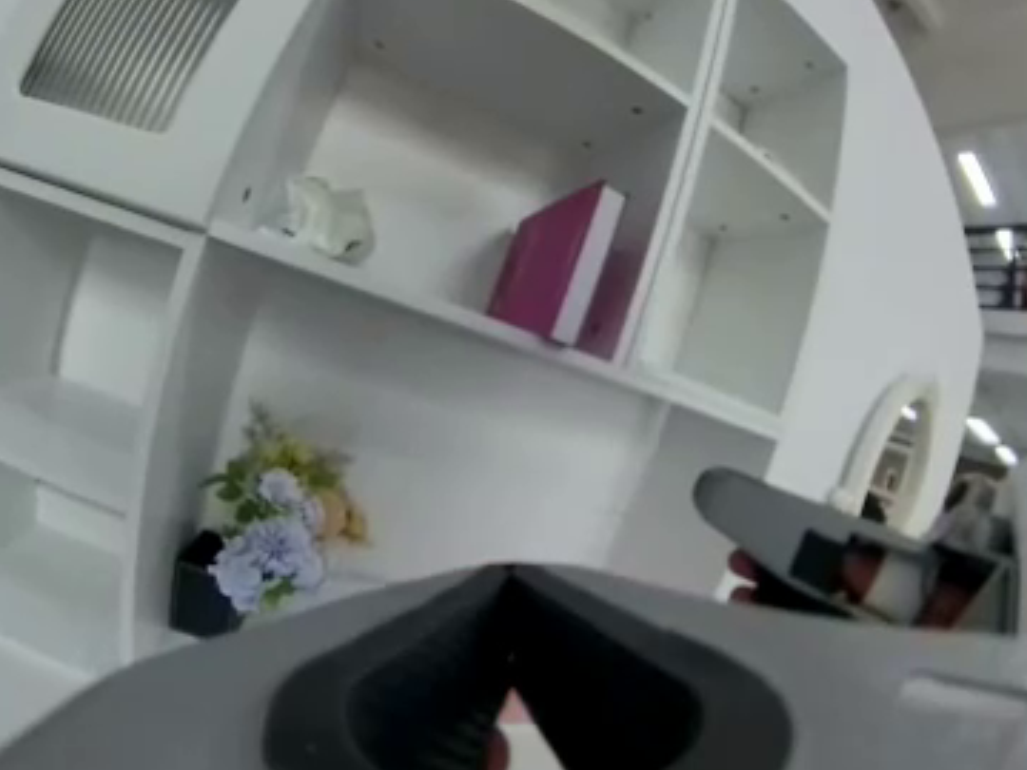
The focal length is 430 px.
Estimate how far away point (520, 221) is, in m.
0.593
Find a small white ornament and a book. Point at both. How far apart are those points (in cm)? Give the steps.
Small white ornament: pixel (320, 215), depth ≈ 43.1 cm
Book: pixel (563, 263), depth ≈ 41.2 cm
Offset across the image ≈ 26.0 cm
Depth offset = 43.1 - 41.2 = 1.9 cm
Straight-line distance = sqrt(offset across the image^2 + depth offset^2) = sqrt(26.0^2 + 1.9^2) = 26.1 cm
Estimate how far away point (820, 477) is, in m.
0.962
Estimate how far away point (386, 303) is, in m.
0.591
